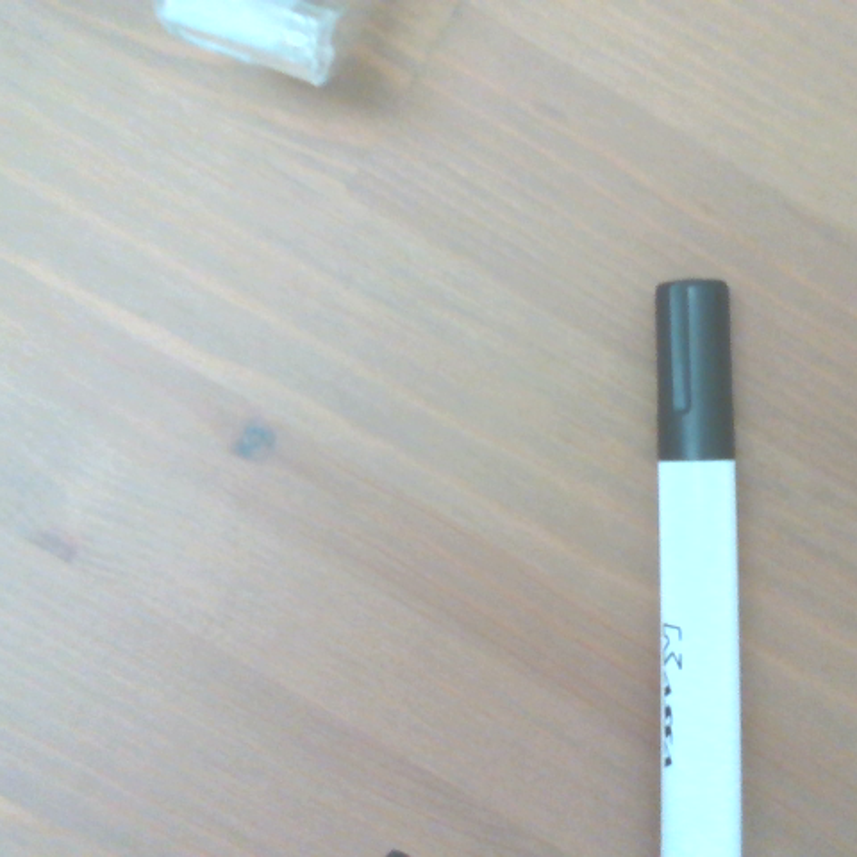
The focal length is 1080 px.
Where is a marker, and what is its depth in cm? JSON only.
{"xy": [700, 731], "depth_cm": 22.6}
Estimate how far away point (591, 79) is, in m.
0.235
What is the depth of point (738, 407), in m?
0.237
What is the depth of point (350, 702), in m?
0.236
